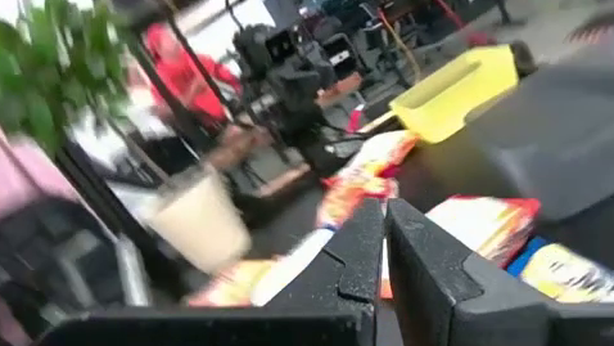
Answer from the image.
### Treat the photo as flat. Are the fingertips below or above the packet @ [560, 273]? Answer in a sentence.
In the photo, the fingertips are above the packet @ [560, 273].

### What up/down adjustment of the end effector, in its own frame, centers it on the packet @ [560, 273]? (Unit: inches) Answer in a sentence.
The up/down offset of the packet @ [560, 273] from the tool axis, in the end effector's frame, is 4.2in down.

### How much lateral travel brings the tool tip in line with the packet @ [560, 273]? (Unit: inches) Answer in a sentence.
The off-center distance of the packet @ [560, 273] from the gripper centerline is 4.7in right.

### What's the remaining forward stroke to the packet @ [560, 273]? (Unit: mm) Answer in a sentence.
Depth-wise, along the approach, the packet @ [560, 273] lies in front of the fingers by 118mm.

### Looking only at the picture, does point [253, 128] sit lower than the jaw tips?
No.

